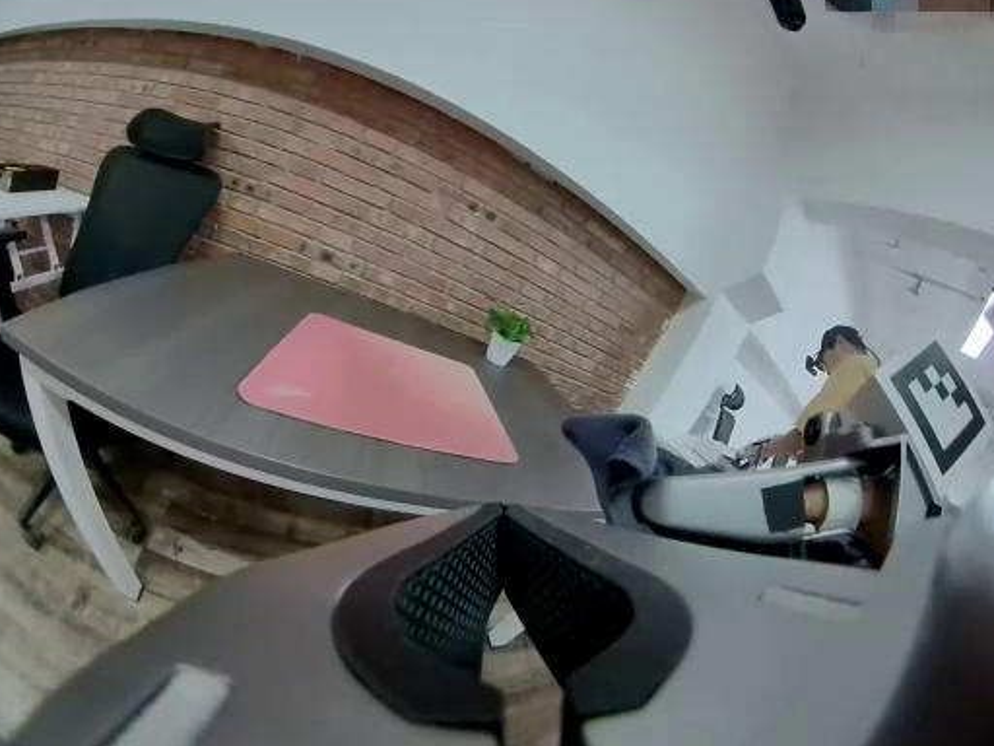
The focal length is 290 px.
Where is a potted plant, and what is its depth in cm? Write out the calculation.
Position in the image: (511, 329)
Edge pixels: (507, 362), (510, 312)
Size in the image = sqrt((510 - 507)^2 + (362 - 312)^2) = 50 px
True size ≈ 17.0 cm
Distance = focal length * true size / size in the image = 290 * 17.0 / 50 = 98.6 cm
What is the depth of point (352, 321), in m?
0.712
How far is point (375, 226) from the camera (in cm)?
86.8
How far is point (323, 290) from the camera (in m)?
0.820
